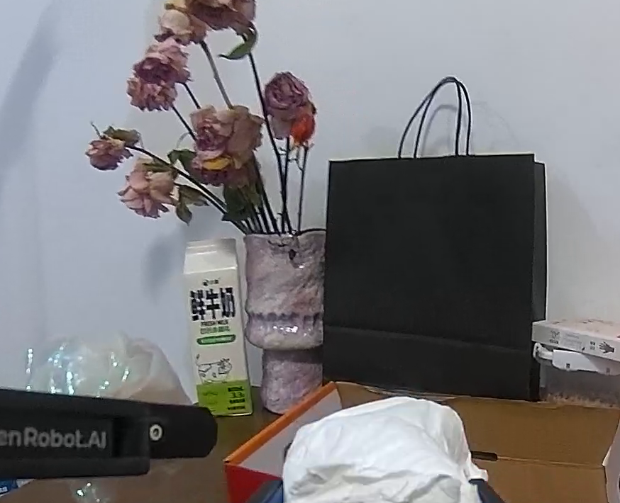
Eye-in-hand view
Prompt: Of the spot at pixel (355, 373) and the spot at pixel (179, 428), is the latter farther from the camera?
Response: no

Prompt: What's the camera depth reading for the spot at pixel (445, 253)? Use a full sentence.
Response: The spot at pixel (445, 253) lies at roughly 54.7 centimeters from the camera.

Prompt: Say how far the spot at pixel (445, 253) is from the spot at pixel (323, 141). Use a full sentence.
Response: Measured point to point, the spot at pixel (445, 253) and the spot at pixel (323, 141) are 28.3 centimeters apart.

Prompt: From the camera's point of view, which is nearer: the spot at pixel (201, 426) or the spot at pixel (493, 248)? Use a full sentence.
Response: Of the spot at pixel (201, 426) and the spot at pixel (493, 248), nearest the camera position is the spot at pixel (201, 426).

